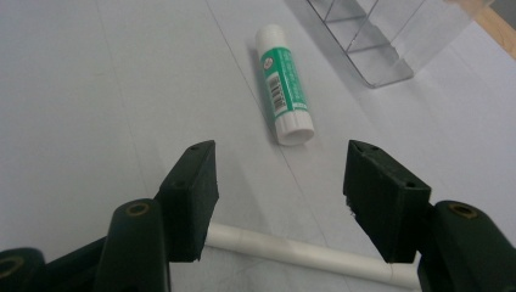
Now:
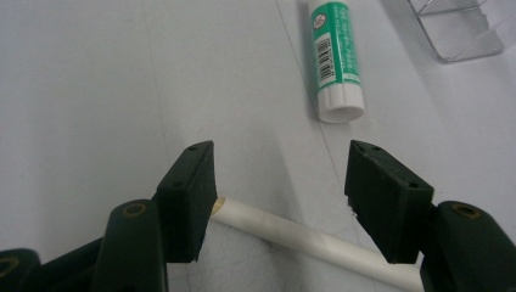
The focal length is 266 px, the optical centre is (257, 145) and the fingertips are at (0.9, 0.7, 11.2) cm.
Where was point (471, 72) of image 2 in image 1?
[394, 93]
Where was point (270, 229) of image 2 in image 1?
[250, 244]
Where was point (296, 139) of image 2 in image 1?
[261, 162]
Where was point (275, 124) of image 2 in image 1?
[241, 152]
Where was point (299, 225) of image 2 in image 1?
[276, 237]
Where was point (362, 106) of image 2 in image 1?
[312, 128]
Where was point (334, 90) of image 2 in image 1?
[287, 117]
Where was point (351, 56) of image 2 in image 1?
[297, 89]
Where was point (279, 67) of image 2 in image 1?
[239, 103]
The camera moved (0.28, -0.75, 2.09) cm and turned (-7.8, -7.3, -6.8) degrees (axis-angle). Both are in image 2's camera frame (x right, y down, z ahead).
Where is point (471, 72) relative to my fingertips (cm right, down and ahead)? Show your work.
Same point in image 1: (394, 93)
Lens distortion: small
Without the rotation = (394, 93) rotated by (7.8, 7.3, 6.8) degrees = (454, 69)
Shift in x = 454 - 471 = -17 px
Pixels from centre = 454 - 257 = 197 px
Depth = (focal length * move right - pixels from centre * move ahead) / shift = (266 * 0.28 - 197 * 2.09) / (-17) = (74.48 - 411.73) / (-17) = -337.25 / (-17) = 19.8 cm
Right of the camera ≈ 16.1 cm
Down from the camera ≈ -5.5 cm
From the fingertips = (right, down, depth) - fingertips = (16.1, -5.5, 19.8) - (0.9, 0.7, 11.2) = (15.2, -6.2, 8.6) cm
Is that point where the fingertips would close? no
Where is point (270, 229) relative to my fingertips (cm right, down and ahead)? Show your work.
Same point in image 1: (250, 244)
Lens distortion: small
Without the rotation = (250, 244) rotated by (7.8, 7.3, 6.8) degrees = (274, 205)
Shift in y = 205 - 229 = -24 px
Pixels from centre = 205 - 145 = 60 px
Depth = (focal length * move down - pixels from centre * move ahead) / shift = (266 * (-0.75) - 60 * 2.09) / (-24) = (-199.5 - 125.4) / (-24) = -324.9 / (-24) = 13.5 cm
Right of the camera = (x - centre x) * depth / focal length = (270 - 257) * 13.5 / 266 = 0.7 cm
Down from the camera = (y - centre y) * depth / focal length = (229 - 145) * 13.5 / 266 = 4.3 cm
From the fingertips = (right, down, depth) - fingertips = (0.7, 4.3, 13.5) - (0.9, 0.7, 11.2) = (-0.2, 3.6, 2.3) cm
Is that point where the fingertips would close? no
